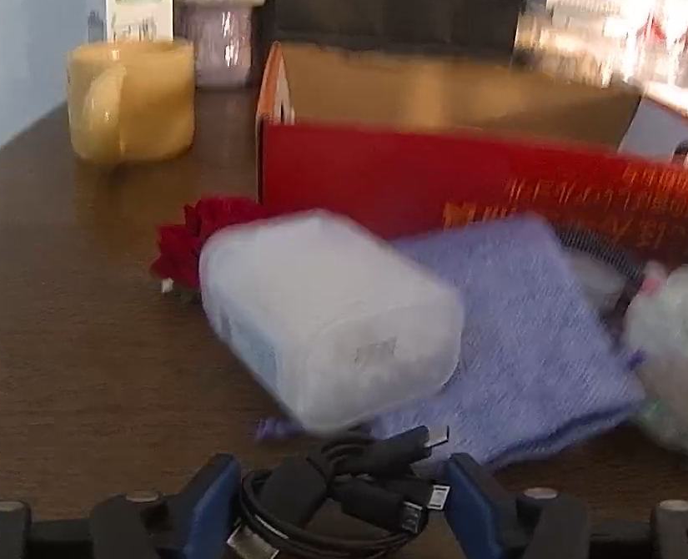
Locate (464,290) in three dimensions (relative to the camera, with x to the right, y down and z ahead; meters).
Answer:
(0.049, 0.004, 0.252)

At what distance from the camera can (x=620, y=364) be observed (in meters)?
0.196

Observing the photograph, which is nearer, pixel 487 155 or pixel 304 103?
pixel 487 155

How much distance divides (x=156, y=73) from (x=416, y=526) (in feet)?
1.163

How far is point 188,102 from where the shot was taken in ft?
1.438

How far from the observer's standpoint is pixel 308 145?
0.915 feet

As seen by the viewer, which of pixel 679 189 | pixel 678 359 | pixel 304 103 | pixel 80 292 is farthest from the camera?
pixel 304 103

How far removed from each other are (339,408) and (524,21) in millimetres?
568

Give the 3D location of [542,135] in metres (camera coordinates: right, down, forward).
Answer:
(0.174, -0.128, 0.520)

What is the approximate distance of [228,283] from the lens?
215 millimetres

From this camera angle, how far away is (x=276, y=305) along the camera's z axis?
0.199 metres

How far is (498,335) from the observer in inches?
9.03

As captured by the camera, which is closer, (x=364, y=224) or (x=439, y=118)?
(x=364, y=224)

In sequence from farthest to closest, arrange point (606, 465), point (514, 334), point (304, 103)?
point (304, 103), point (514, 334), point (606, 465)

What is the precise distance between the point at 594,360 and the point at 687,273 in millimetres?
48

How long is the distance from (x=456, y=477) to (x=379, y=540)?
0.039 metres

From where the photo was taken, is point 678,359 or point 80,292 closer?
point 678,359

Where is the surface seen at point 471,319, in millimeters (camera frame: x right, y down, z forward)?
(50, 15, 239)

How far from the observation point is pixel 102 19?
0.537 m

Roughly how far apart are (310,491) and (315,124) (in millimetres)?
170

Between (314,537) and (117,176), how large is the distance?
323mm

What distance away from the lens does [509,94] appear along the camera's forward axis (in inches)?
19.73

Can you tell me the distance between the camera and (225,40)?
62.7 centimetres
